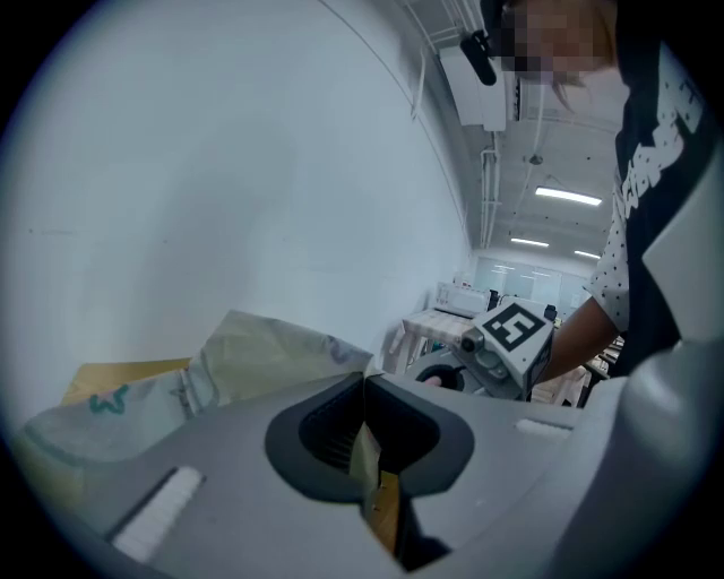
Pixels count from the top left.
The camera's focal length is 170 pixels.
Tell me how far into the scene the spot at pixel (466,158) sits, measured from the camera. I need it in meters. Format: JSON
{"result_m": 1.985}
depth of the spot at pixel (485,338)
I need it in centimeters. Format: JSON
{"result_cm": 15.5}
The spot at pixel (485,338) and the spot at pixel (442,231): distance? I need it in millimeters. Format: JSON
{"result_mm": 1744}
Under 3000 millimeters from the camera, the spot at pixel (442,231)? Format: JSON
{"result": true}
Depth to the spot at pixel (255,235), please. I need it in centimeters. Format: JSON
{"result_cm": 35.8}
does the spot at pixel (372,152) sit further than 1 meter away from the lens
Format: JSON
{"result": false}
